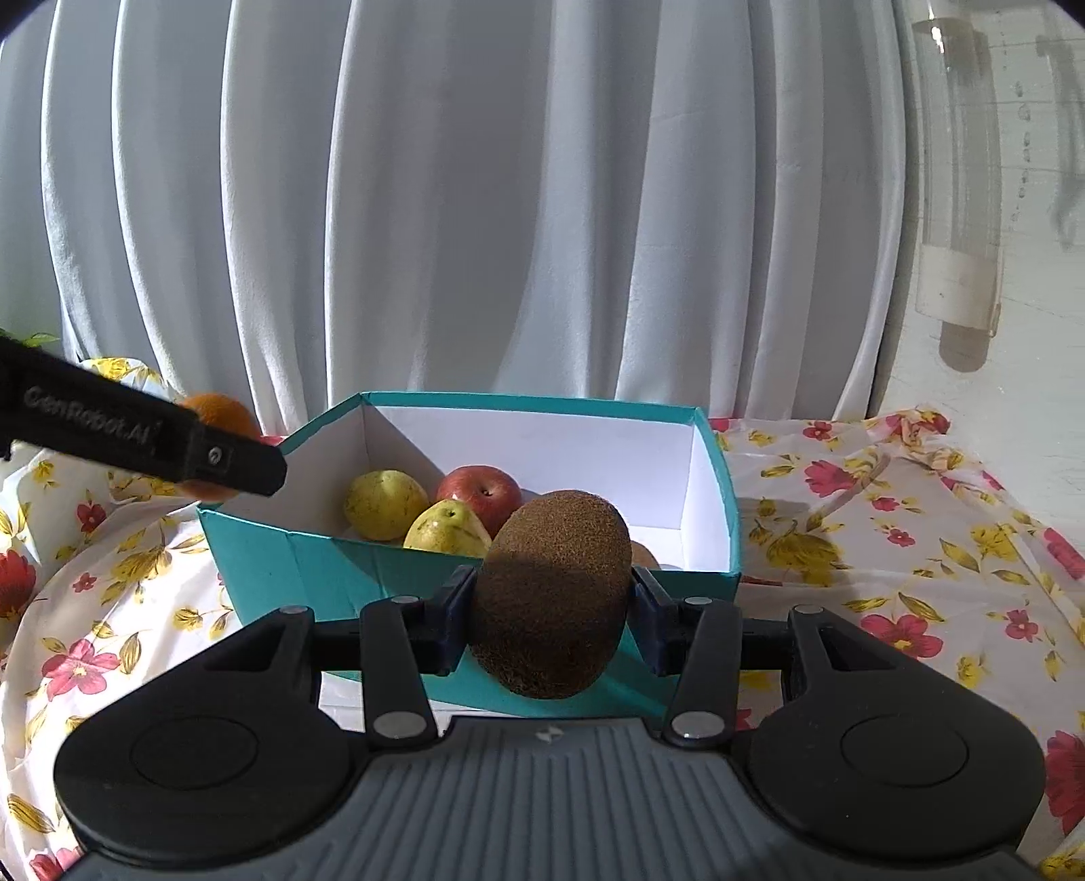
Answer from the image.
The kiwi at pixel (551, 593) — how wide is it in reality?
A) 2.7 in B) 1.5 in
B
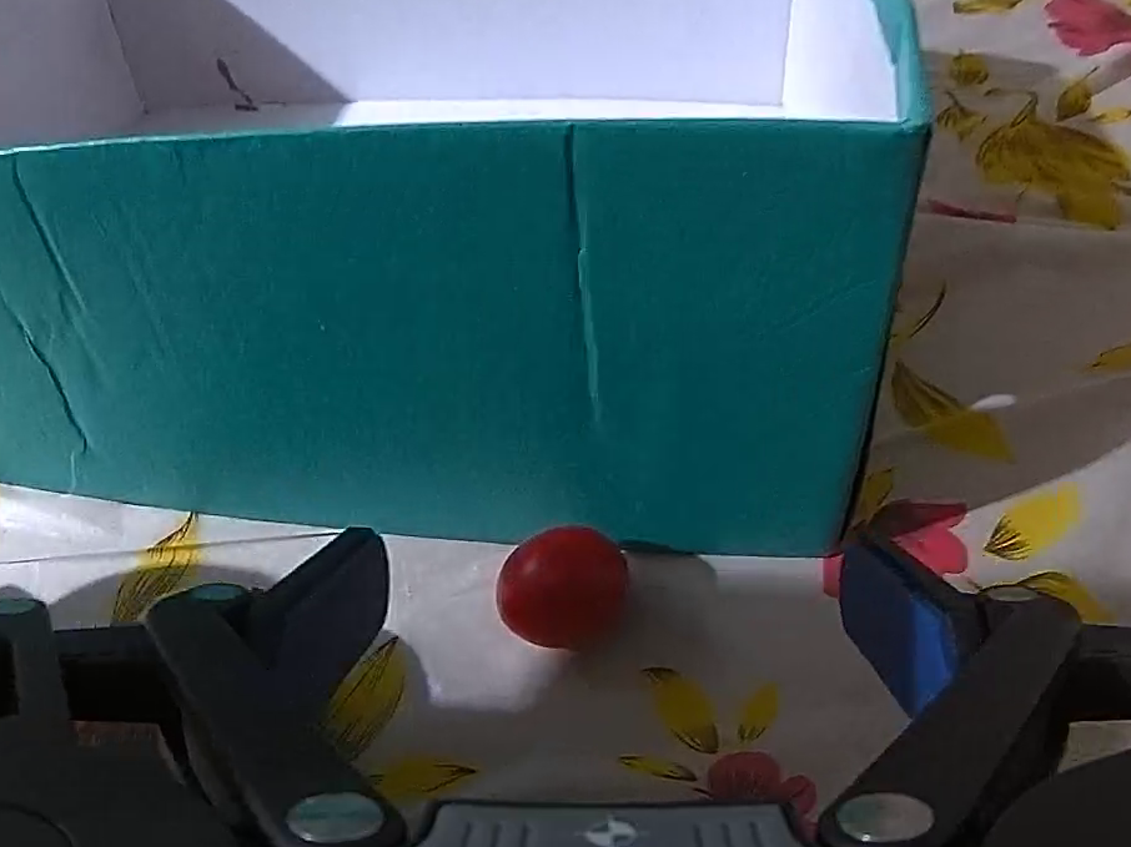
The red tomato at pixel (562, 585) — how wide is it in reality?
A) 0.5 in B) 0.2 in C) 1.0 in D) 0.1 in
C
